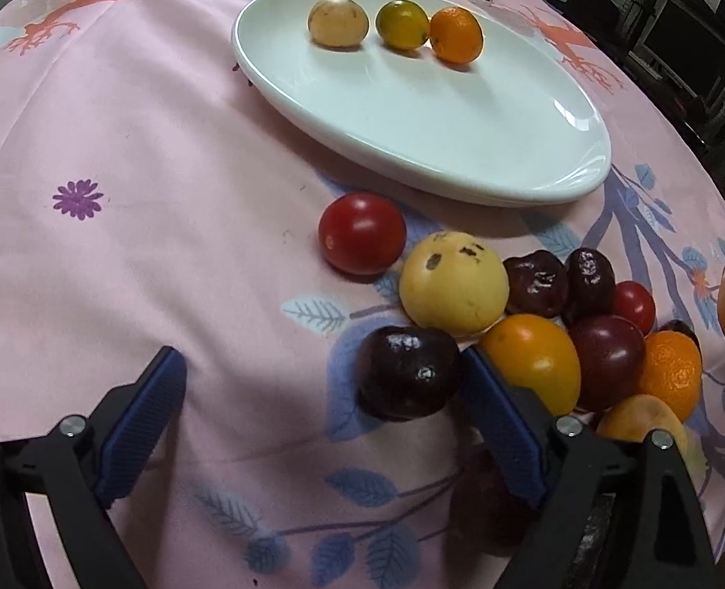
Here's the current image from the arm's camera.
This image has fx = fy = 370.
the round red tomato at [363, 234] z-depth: 12.6 centimetres
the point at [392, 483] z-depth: 11.0 centimetres
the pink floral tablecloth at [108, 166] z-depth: 13.9 centimetres
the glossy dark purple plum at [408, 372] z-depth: 10.6 centimetres
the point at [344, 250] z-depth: 12.7 centimetres
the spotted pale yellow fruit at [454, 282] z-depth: 11.5 centimetres
